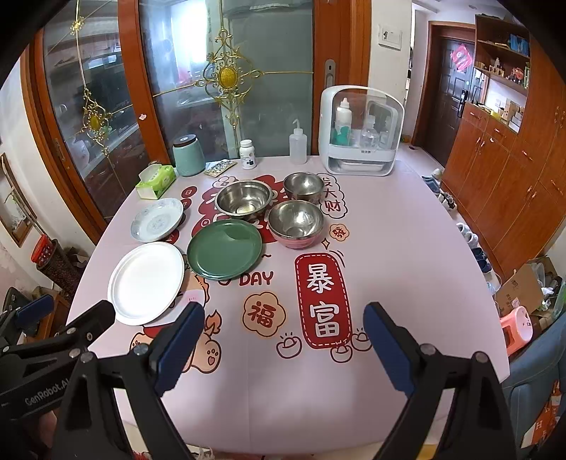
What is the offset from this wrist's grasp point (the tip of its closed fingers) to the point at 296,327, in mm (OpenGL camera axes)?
(21, -114, -238)

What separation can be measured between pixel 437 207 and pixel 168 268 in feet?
2.641

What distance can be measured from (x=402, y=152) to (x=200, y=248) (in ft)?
9.837

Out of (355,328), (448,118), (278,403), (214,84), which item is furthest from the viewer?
(448,118)

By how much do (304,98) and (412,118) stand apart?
306.0 cm

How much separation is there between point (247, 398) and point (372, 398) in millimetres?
209

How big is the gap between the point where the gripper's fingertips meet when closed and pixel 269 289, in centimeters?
29.8

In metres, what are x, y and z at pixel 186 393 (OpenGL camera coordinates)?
(-0.169, -0.260, -0.281)

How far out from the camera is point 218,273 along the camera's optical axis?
1.443ft

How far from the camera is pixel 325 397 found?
0.925ft

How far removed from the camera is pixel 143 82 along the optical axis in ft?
1.620

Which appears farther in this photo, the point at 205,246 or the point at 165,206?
the point at 165,206

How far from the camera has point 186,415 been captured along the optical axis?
252 millimetres

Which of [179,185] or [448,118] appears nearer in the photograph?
[179,185]

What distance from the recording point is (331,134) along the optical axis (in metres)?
0.578

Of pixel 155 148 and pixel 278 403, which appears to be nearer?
pixel 278 403

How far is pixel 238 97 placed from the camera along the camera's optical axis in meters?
0.623

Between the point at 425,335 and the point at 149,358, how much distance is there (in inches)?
17.67

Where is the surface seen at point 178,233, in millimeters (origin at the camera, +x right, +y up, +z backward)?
(-282, 27, -530)

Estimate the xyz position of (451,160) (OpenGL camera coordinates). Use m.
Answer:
(1.729, 0.857, -1.607)

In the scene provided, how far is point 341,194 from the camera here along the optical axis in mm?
613

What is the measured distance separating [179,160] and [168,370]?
2.523 feet

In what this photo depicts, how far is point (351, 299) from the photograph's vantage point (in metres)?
0.399

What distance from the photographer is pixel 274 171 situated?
706 mm

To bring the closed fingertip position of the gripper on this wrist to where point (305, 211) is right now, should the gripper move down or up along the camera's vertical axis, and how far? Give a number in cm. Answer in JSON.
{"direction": "up", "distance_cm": 10.8}

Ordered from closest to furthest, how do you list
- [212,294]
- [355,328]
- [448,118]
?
[355,328] → [212,294] → [448,118]

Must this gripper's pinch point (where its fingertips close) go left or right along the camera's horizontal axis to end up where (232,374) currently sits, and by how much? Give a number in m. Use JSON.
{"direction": "left", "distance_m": 0.089}
